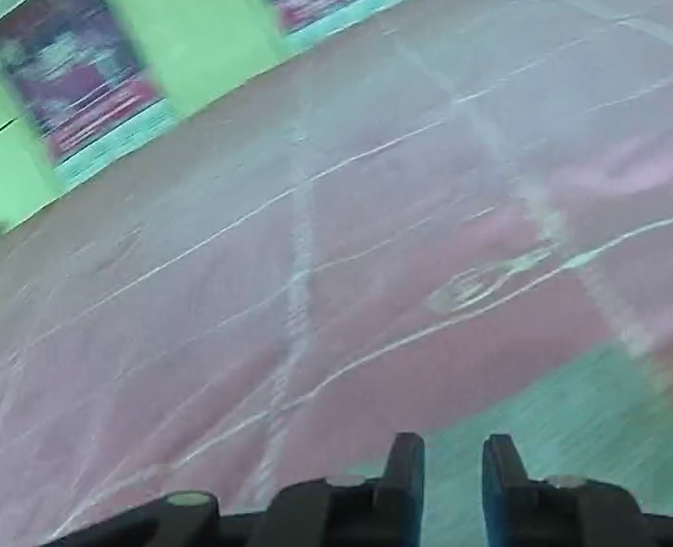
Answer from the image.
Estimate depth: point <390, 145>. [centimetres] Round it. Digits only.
49
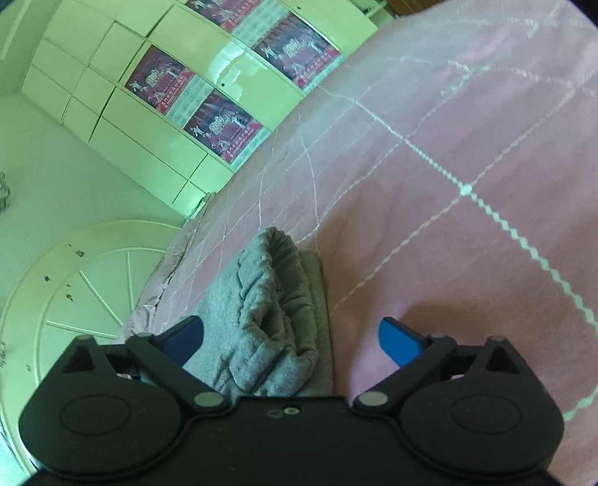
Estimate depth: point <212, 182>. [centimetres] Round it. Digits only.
202
